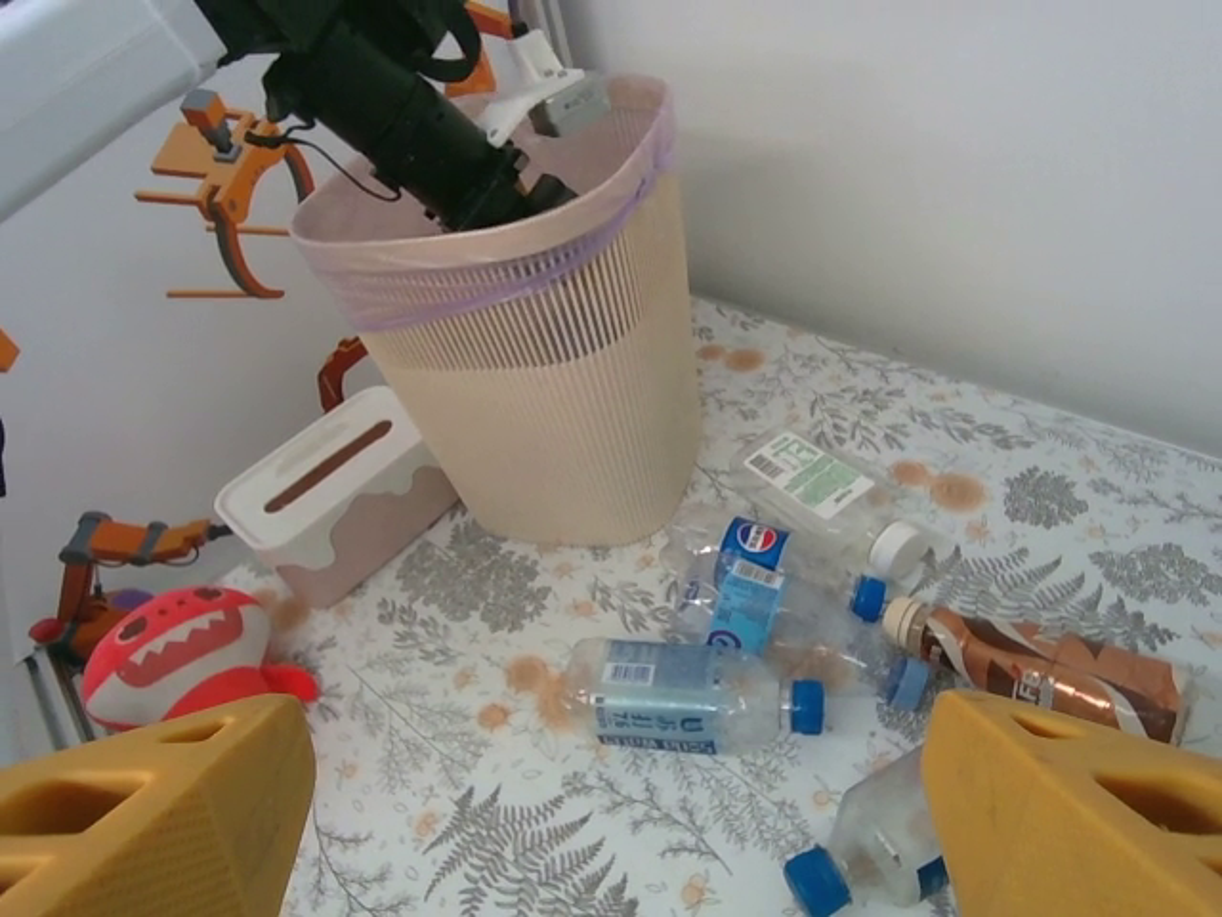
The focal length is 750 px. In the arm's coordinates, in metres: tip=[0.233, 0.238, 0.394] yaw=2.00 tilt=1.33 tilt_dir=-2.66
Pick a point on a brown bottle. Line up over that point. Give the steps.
Brown bottle: at (1051, 673)
Spot straight below the gripper: below the picture
Offset right in the picture ~ 0.178 m
Offset up in the picture ~ 0.189 m
Picture right, in the arm's axes = (cos(yaw), sin(yaw)) = (cos(2.00), sin(2.00)) = (-0.416, 0.909)
Picture up, in the arm's axes = (-sin(yaw), cos(yaw)) = (-0.909, -0.416)
Move = offset right * picture right + offset up * picture up = 0.178 * (-0.416, 0.909) + 0.189 * (-0.909, -0.416) = (-0.246, 0.083) m
Goal = tip + move = (0.233, 0.238) + (-0.246, 0.083) = (-0.013, 0.321) m
Length of the move = sqrt((-0.246)**2 + 0.083**2) = 0.260 m
Lined up before moving (within 0.02 m)? 0.260 >= 0.02, so no
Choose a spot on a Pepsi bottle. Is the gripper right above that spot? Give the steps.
Pepsi bottle: at (758, 541)
Spot straight below the gripper: below the picture
Offset right in the picture ~ 0.034 m
Offset up in the picture ~ 0.312 m
Picture right, in the arm's axes = (cos(yaw), sin(yaw)) = (cos(2.00), sin(2.00)) = (-0.416, 0.909)
Picture up, in the arm's axes = (-sin(yaw), cos(yaw)) = (-0.909, -0.416)
Move = offset right * picture right + offset up * picture up = 0.034 * (-0.416, 0.909) + 0.312 * (-0.909, -0.416) = (-0.298, -0.099) m
Goal = tip + move = (0.233, 0.238) + (-0.298, -0.099) = (-0.065, 0.139) m
Length of the move = sqrt((-0.298)**2 + (-0.099)**2) = 0.314 m
Lined up (within 0.02 m)? 0.314 >= 0.02, so no
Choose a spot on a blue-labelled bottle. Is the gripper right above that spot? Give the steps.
Blue-labelled bottle: at (697, 692)
Spot straight below the gripper: below the picture
Offset right in the picture ~ -0.019 m
Offset up in the picture ~ 0.206 m
Picture right, in the arm's axes = (cos(yaw), sin(yaw)) = (cos(2.00), sin(2.00)) = (-0.416, 0.909)
Picture up, in the arm's axes = (-sin(yaw), cos(yaw)) = (-0.909, -0.416)
Move = offset right * picture right + offset up * picture up = -0.019 * (-0.416, 0.909) + 0.206 * (-0.909, -0.416) = (-0.179, -0.103) m
Goal = tip + move = (0.233, 0.238) + (-0.179, -0.103) = (0.054, 0.135) m
Length of the move = sqrt((-0.179)**2 + (-0.103)**2) = 0.207 m
Lined up (within 0.02 m)? 0.207 >= 0.02, so no
